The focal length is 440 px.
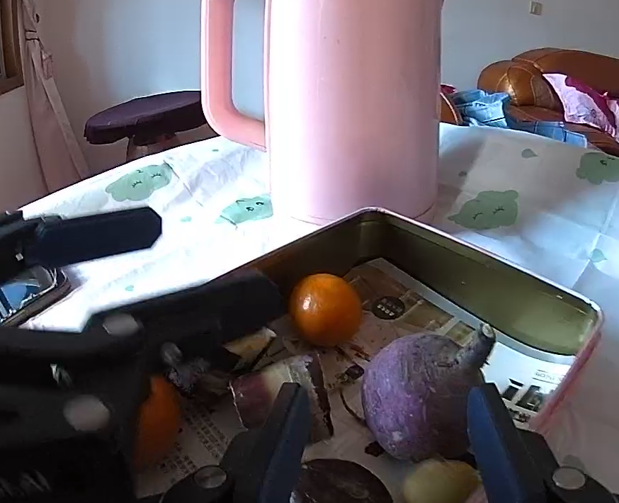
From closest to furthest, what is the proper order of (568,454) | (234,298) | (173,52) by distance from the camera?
1. (234,298)
2. (568,454)
3. (173,52)

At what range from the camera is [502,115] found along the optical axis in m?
1.188

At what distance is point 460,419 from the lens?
5.21 inches

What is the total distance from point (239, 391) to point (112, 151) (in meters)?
2.314

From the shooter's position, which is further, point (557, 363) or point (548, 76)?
point (548, 76)

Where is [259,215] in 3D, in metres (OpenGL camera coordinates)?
(-0.043, 0.030, -0.366)

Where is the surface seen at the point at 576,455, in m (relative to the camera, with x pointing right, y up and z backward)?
(0.113, -0.089, -0.147)

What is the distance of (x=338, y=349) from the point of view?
21.9 centimetres

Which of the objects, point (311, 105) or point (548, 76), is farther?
point (548, 76)

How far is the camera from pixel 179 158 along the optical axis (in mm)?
429

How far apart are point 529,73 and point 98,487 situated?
2637 mm

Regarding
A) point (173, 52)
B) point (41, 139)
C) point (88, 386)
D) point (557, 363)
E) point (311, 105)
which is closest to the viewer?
point (88, 386)

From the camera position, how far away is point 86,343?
0.253 feet

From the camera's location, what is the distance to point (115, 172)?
1.342 feet

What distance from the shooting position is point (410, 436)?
5.37 inches

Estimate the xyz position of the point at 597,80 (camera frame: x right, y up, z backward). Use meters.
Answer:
(1.769, 1.147, -2.172)

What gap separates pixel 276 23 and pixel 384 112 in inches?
4.02

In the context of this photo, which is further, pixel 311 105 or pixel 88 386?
pixel 311 105

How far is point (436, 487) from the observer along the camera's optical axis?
124 mm

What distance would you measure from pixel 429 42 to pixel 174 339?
0.859ft

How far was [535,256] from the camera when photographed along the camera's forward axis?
285mm

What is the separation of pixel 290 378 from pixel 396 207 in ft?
0.613

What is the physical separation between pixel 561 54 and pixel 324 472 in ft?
9.515
